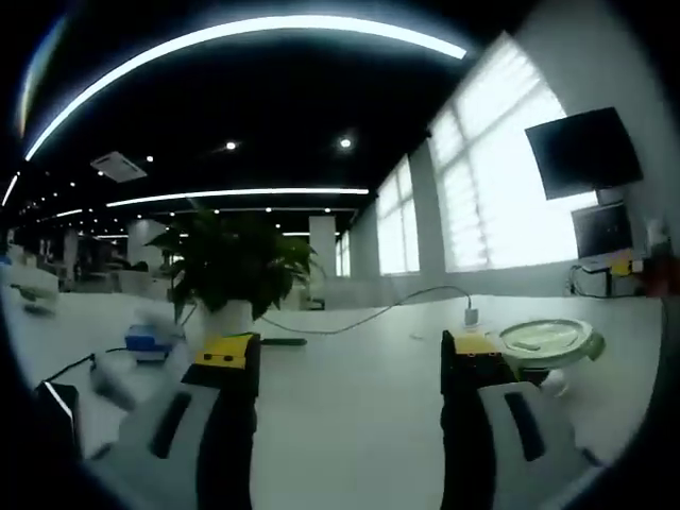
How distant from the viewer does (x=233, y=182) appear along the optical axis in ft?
12.266

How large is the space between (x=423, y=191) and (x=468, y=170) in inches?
35.48

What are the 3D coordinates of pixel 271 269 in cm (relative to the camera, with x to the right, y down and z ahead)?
(-15.1, 5.2, 42.7)

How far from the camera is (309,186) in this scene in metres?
4.133

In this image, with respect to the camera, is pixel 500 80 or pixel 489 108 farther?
pixel 489 108

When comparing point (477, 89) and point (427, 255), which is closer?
point (477, 89)

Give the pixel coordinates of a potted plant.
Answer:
[230,271]

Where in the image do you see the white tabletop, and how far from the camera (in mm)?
(351, 372), 352 mm

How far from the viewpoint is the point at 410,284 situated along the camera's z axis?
3076 millimetres

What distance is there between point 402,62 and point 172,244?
8.347 feet

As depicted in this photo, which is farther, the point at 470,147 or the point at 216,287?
the point at 470,147

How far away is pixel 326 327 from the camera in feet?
2.357

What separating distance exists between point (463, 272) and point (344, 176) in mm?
2836

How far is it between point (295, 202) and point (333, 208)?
3.016ft

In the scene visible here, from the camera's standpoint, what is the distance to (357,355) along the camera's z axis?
0.444 meters

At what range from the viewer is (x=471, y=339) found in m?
0.093

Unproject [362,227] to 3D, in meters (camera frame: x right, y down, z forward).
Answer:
(0.390, -0.389, 5.712)

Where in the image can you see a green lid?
(549,340)

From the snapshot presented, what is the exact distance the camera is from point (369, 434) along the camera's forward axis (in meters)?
0.174

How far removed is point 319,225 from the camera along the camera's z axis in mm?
5663
